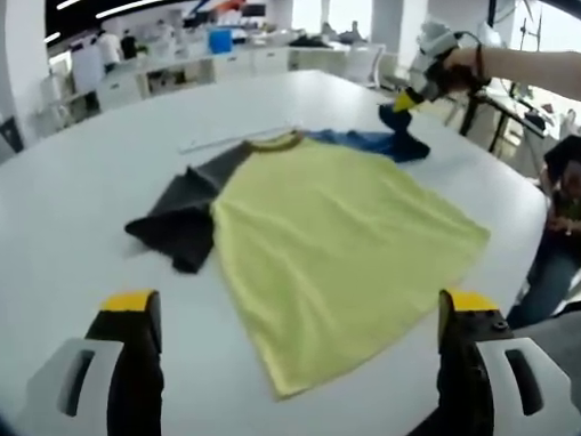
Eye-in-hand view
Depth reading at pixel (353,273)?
26.5 centimetres
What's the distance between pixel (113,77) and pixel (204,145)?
211.4 centimetres
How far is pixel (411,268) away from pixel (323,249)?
11.2 centimetres
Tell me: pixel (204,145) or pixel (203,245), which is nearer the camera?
pixel (203,245)
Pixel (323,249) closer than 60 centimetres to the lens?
yes
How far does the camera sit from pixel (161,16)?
398.2 centimetres
